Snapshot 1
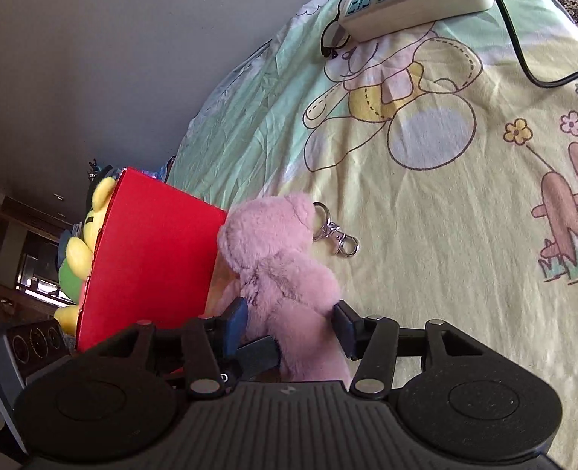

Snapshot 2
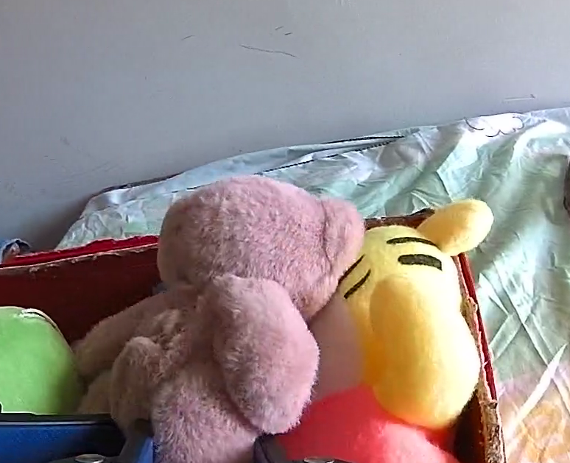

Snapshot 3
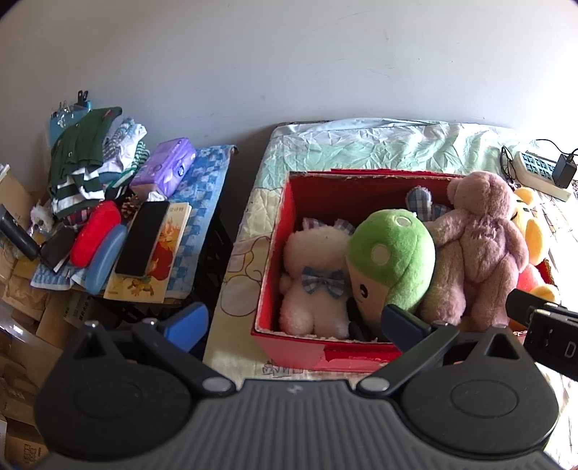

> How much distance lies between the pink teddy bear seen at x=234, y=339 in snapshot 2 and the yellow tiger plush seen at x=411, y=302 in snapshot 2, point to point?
Around 5.4 cm
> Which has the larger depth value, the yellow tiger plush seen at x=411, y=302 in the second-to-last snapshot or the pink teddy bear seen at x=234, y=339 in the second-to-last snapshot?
The yellow tiger plush
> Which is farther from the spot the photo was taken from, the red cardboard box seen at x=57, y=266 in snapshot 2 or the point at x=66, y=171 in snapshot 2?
The point at x=66, y=171 in snapshot 2
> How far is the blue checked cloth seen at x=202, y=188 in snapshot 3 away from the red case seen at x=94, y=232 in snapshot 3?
Around 24.4 cm
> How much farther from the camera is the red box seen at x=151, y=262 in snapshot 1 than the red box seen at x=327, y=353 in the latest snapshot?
6.2 cm
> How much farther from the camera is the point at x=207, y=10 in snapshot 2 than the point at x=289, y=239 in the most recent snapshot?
31.2 cm
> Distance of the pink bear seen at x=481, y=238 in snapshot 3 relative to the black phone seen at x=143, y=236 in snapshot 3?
Around 49.9 cm
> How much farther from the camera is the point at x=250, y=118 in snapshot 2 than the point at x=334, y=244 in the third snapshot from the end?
45.0 cm
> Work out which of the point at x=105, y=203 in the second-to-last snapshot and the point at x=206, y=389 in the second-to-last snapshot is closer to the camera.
The point at x=206, y=389 in the second-to-last snapshot
